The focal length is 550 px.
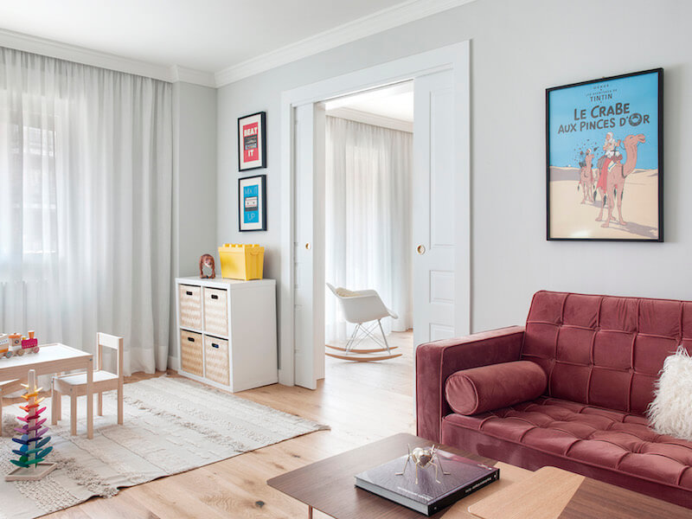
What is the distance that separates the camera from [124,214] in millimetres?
4535

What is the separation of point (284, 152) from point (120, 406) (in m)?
2.18

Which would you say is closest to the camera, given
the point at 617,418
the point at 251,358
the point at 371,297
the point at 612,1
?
the point at 617,418

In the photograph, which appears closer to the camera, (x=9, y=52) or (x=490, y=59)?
(x=490, y=59)

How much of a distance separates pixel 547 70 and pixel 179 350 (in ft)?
11.4

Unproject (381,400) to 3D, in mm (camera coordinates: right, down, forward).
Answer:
(255, 997, 3881)

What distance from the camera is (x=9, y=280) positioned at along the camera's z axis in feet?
13.0

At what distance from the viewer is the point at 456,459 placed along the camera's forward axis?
1.67 m

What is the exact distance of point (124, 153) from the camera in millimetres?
4539

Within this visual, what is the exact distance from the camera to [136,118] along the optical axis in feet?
15.2

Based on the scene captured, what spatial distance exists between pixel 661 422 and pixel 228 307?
287cm

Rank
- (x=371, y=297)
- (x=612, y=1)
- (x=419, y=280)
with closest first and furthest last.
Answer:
(x=612, y=1), (x=419, y=280), (x=371, y=297)

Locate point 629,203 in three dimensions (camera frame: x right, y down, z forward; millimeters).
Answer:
(1323, -261, 2555)

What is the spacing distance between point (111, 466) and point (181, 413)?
0.86 metres

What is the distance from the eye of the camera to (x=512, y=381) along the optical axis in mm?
2289

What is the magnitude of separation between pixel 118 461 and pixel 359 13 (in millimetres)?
3021

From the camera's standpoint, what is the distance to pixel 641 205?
8.25ft

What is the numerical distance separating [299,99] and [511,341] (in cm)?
253

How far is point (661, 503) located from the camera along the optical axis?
1.38 metres

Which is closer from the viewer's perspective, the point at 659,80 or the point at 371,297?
the point at 659,80

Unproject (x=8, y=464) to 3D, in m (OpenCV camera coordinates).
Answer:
(-1.65, 1.01, 2.68)

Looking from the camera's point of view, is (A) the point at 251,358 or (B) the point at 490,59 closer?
(B) the point at 490,59

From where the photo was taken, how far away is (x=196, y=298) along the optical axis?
436 cm
